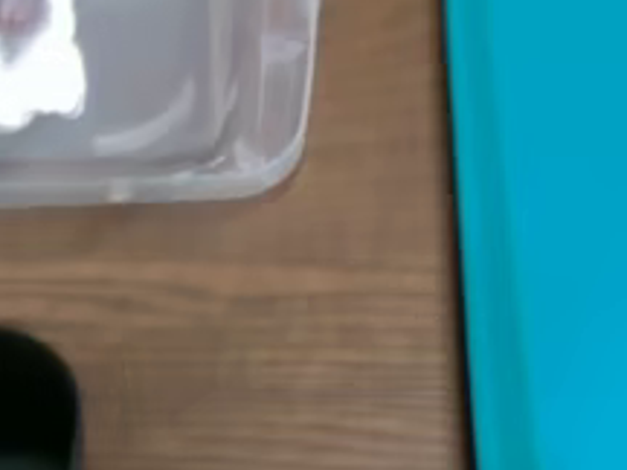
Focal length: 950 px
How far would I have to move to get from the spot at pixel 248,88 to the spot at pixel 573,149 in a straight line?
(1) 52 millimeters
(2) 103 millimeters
2
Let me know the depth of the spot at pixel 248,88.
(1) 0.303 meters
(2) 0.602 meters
1
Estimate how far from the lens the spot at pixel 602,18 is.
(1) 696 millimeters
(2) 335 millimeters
2
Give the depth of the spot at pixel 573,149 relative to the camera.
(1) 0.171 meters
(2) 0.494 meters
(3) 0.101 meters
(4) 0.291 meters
4
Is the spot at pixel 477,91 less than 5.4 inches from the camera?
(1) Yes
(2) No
2
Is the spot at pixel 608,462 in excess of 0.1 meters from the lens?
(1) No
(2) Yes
2
